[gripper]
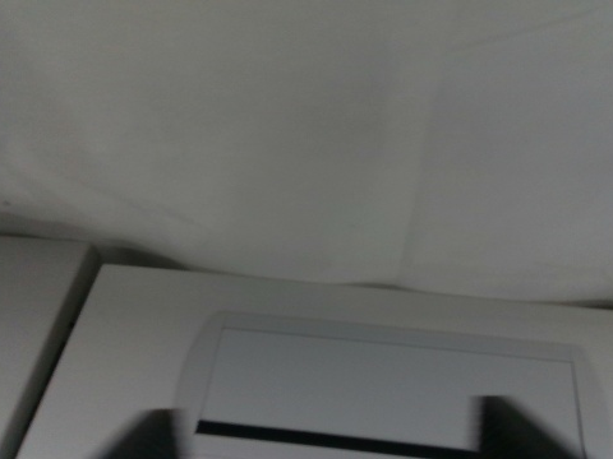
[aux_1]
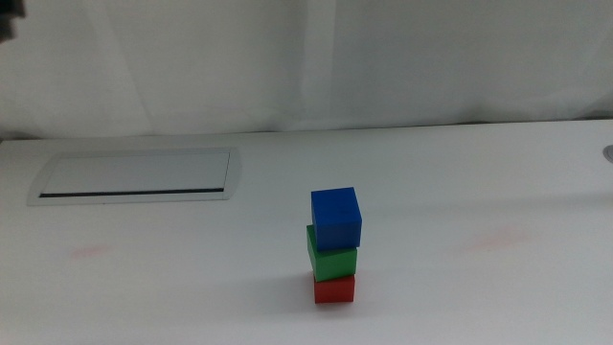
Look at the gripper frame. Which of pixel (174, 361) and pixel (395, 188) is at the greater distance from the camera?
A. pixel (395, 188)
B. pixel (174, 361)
B.
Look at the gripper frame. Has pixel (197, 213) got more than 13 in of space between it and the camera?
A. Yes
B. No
A.
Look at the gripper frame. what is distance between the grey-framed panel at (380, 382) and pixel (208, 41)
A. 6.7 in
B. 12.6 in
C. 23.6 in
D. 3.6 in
B.
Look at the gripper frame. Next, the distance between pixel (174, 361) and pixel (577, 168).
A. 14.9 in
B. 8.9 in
A.
